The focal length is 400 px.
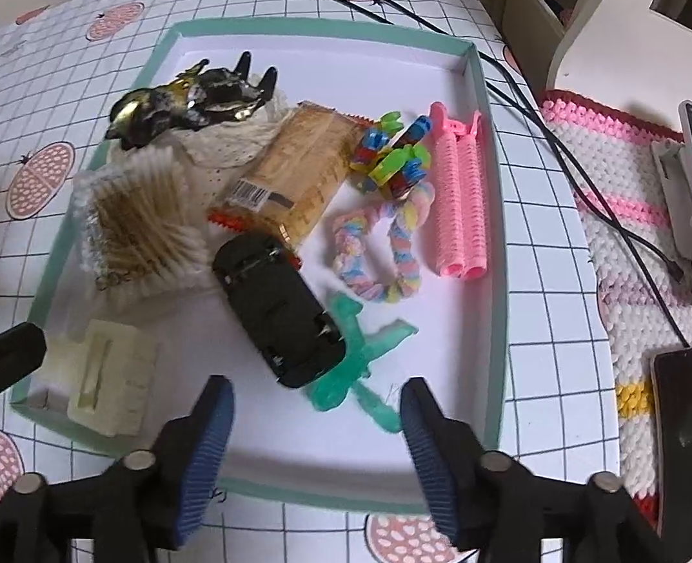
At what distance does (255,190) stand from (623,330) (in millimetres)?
234

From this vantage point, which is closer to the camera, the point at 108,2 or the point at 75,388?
the point at 75,388

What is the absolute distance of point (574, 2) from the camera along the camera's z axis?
0.394m

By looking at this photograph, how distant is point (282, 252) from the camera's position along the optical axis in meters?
0.178

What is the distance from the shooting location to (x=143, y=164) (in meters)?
0.169

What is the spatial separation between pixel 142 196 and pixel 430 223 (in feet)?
0.490

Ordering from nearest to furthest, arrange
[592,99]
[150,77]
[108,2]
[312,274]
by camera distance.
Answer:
[312,274], [150,77], [592,99], [108,2]

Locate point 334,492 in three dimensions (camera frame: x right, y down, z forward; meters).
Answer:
(-0.004, 0.096, 0.163)

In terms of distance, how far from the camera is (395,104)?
0.250 metres

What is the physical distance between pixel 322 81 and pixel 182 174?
5.05 inches

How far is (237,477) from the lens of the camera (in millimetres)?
164

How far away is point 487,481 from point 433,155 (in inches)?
7.05

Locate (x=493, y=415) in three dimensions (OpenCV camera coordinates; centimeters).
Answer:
(6.6, 5.8, 16.0)

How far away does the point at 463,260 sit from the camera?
0.185 m

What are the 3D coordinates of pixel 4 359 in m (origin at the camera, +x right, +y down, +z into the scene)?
(-0.118, 0.028, 0.098)

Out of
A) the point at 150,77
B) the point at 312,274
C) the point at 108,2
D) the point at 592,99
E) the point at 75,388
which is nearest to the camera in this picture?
the point at 75,388

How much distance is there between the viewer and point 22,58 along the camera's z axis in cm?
28.7

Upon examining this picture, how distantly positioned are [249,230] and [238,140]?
1.93 inches

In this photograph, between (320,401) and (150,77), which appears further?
(150,77)

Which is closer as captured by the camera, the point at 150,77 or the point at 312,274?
the point at 312,274

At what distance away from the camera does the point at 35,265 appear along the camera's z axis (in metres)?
0.200

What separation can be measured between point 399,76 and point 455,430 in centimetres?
25.2

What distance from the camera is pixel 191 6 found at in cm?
30.3
